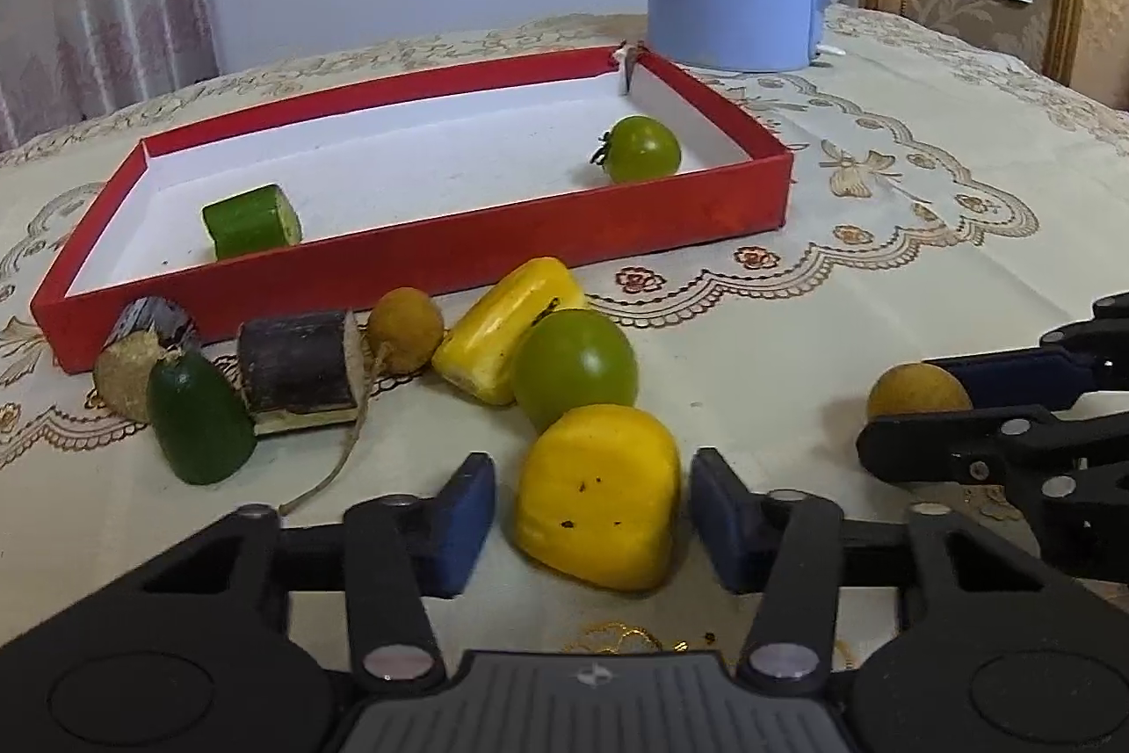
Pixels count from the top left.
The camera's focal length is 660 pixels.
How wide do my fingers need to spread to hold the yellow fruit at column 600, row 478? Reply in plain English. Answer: The real-world width of the yellow fruit at column 600, row 478 is close to 4cm.
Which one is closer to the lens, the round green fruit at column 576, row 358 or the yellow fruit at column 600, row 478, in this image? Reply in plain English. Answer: Depth-wise, of the round green fruit at column 576, row 358 and the yellow fruit at column 600, row 478, the nearer is the yellow fruit.
